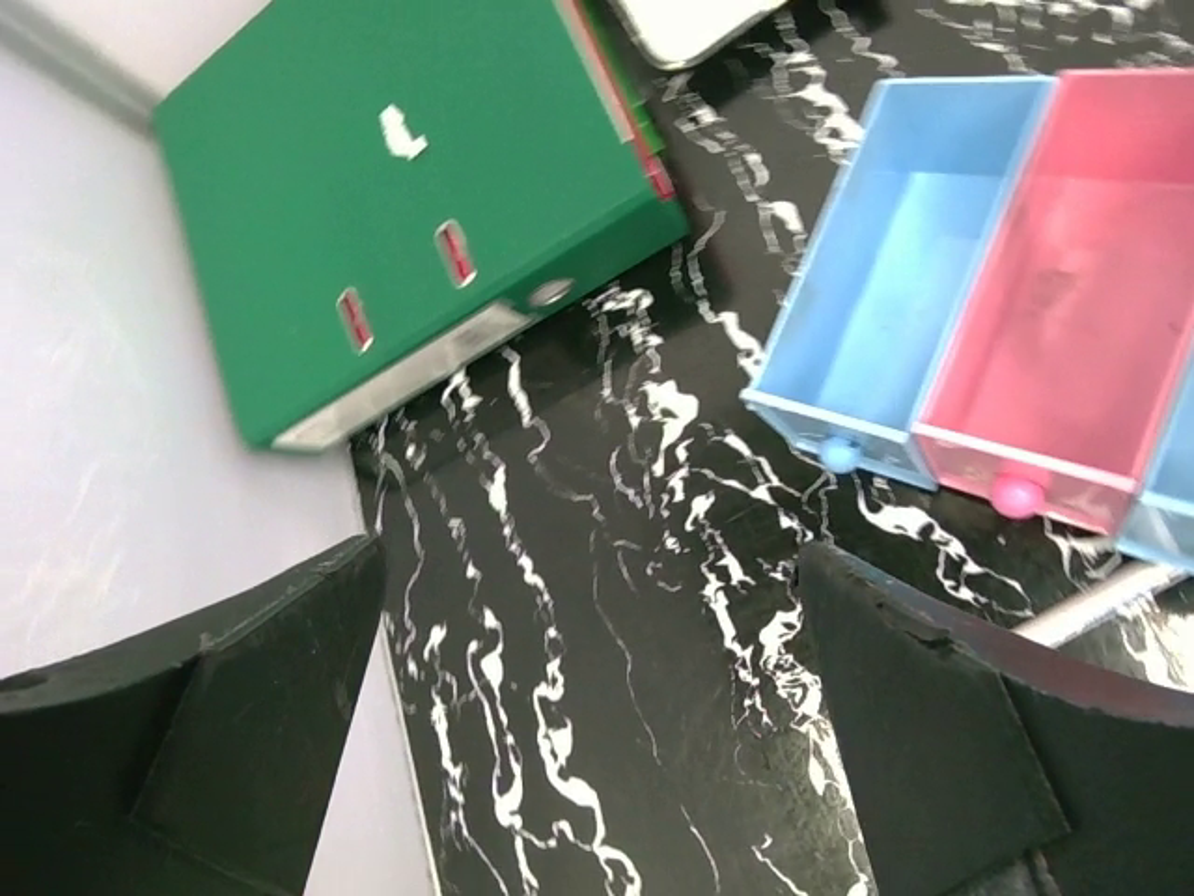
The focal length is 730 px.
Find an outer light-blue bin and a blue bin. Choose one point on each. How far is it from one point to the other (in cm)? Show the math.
Outer light-blue bin: at (918, 200), depth ≈ 38.4 cm
Blue bin: at (1159, 531), depth ≈ 25.7 cm
Gap in the image plane ≈ 16.5 cm
Depth gap = 38.4 - 25.7 = 12.7 cm
Straight-line distance = √(gap in the image plane² + depth gap²) = √(16.5² + 12.7²) = 20.8 cm
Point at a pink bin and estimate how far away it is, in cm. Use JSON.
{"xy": [1041, 419], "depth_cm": 32.9}
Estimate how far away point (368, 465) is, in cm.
52.8
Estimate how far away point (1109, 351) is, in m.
0.322
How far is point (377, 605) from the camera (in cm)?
14.7
